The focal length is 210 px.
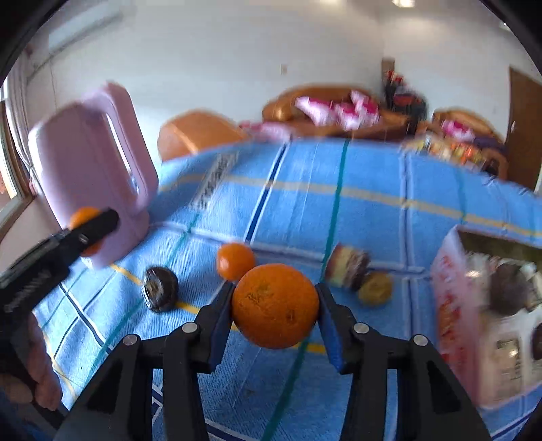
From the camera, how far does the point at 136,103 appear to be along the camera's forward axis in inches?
53.32

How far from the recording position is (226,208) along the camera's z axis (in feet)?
0.767

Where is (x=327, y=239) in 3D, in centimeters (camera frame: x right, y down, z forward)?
(5.1, 0.6, 19.2)

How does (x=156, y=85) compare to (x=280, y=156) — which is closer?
(x=280, y=156)

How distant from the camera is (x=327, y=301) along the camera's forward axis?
96 mm

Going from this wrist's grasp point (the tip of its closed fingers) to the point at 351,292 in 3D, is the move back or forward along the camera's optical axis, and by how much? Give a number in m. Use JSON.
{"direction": "forward", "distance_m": 0.025}

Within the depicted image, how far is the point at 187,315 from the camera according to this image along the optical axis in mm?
155

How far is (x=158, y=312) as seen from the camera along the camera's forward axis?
0.509 feet

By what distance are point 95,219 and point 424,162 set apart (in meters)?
0.333

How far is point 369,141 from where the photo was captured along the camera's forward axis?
74.08 inches

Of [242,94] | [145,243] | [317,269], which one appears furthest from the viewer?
[242,94]

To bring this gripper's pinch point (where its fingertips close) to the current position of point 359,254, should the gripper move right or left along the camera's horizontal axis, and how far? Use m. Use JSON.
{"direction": "right", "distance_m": 0.063}

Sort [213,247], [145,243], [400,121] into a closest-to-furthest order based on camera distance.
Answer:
[213,247] → [145,243] → [400,121]

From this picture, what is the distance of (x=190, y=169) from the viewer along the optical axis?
293 millimetres

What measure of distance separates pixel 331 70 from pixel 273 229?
3207mm

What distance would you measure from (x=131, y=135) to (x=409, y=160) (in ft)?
1.033

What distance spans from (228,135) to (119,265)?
84.8cm

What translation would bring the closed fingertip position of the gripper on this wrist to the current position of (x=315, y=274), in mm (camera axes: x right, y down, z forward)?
(35, -1, 44)

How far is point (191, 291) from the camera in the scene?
17.4 cm

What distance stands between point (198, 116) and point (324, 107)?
1421mm

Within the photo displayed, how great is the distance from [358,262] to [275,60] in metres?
2.663

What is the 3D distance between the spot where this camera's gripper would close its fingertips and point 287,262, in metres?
0.058

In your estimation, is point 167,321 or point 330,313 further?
point 167,321

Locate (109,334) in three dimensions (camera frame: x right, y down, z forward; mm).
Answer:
(-158, 97, 136)

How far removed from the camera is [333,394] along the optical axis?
0.097 metres

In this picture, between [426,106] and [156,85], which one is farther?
[426,106]

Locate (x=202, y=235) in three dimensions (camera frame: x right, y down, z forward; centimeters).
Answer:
(-7.9, 0.2, 22.2)
